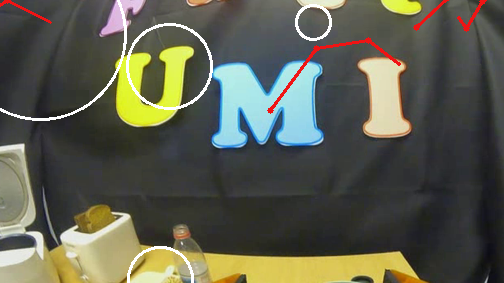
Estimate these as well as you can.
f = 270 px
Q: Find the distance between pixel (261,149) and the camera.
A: I'd estimate 807 mm.
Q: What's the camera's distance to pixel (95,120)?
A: 914 mm from the camera.
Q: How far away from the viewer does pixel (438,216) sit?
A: Around 654 mm.
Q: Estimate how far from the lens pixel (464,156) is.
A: I'd say 629 mm.
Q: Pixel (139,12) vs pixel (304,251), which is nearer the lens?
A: That's pixel (304,251).
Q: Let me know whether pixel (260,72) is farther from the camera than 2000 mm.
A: No.
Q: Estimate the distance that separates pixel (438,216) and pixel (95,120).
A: Around 1305 mm, point to point.
